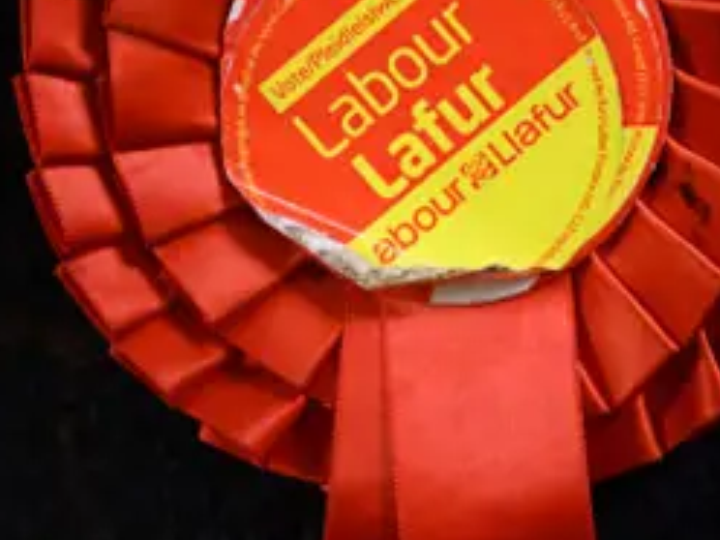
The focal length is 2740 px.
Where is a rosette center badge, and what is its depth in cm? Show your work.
Location: (442, 74)
Edges: (222, 91), (669, 56)
Size in the image = sqrt((669 - 222)**2 + (91 - 56)**2) = 448 px
True size ~ 5.3 cm
Depth = focal length * true size / size in the image = 2740 * 5.3 / 448 = 32.4 cm
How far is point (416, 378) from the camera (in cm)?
31.8
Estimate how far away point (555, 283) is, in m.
0.322
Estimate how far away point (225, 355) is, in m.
0.323
